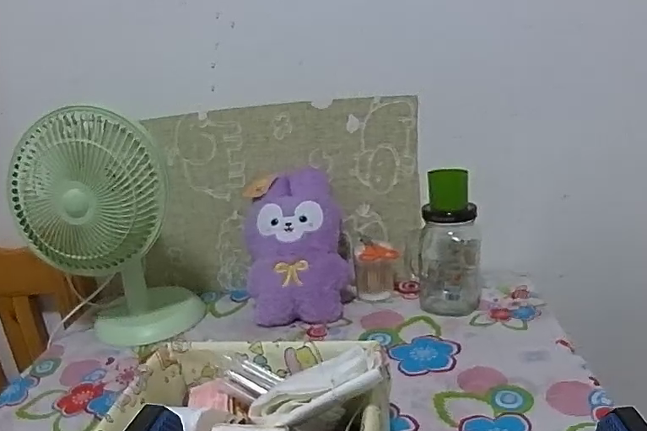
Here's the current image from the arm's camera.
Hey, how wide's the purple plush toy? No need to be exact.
121 mm or so.
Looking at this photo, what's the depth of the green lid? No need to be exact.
Roughly 636 mm.
